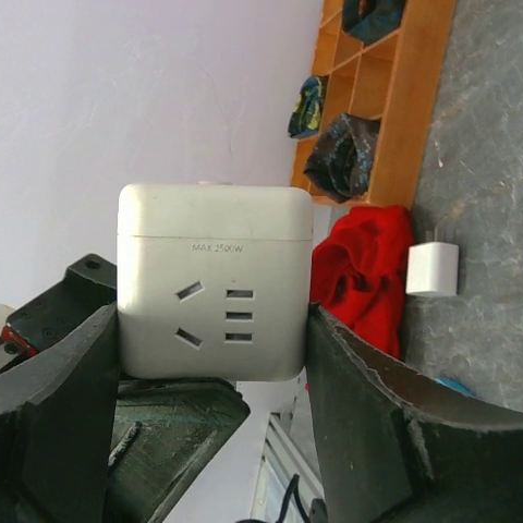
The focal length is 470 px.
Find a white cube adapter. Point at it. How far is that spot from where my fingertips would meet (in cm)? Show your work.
Where the fingertips would meet: pixel (214, 316), depth ~ 15.0 cm
White cube adapter: pixel (214, 240), depth ~ 13.0 cm
Ahead = object depth - fingertip depth = 13.0 - 15.0 = -2.0 cm
Right of the fingertips ~ 0.0 cm
Down from the fingertips ~ -2.3 cm
Total distance = sqrt(ahead**2 + right**2 + down**2) = sqrt((-2.0)**2 + 0.0**2 + (-2.3)**2) = 3.0 cm
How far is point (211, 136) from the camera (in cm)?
70.8
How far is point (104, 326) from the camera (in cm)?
12.2
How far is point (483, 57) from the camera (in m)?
0.41
